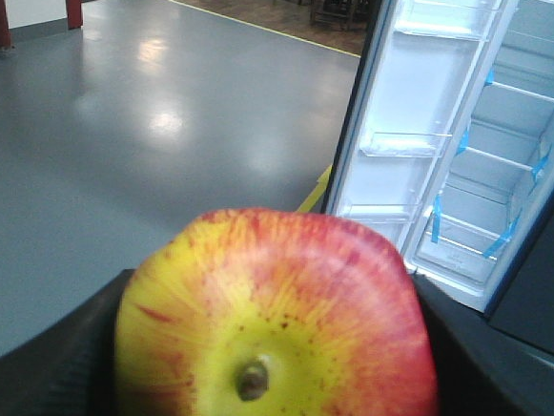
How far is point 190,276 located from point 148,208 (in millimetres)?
2155

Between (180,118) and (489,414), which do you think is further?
(180,118)

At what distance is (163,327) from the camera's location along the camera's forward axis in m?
0.09

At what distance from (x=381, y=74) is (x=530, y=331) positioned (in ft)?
3.66

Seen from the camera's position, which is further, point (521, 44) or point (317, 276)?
point (521, 44)

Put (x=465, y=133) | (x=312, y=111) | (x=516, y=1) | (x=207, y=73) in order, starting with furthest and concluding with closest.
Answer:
(x=207, y=73) > (x=312, y=111) > (x=465, y=133) > (x=516, y=1)

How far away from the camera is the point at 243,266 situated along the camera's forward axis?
0.09m

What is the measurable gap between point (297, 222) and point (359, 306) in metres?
0.02

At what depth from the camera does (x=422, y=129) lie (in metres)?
1.51

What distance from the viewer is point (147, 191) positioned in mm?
2276

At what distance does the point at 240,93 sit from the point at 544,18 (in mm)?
2093

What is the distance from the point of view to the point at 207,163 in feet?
8.39

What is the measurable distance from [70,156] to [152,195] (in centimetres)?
53.8

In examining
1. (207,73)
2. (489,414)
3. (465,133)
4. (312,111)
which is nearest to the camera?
(489,414)

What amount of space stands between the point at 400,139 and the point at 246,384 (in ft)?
4.86

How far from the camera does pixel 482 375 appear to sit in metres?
0.08

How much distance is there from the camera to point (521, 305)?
1728 millimetres

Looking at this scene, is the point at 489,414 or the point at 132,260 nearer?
the point at 489,414

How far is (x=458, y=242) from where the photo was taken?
1861 mm

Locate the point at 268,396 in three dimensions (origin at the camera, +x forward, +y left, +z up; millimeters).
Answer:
(88, 2, -34)

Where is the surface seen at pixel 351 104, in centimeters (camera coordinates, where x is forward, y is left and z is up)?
(141.2, -22.3, 31.2)

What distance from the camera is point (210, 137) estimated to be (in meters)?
2.81

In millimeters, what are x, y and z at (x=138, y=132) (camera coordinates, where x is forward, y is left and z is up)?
(2734, 803, 441)
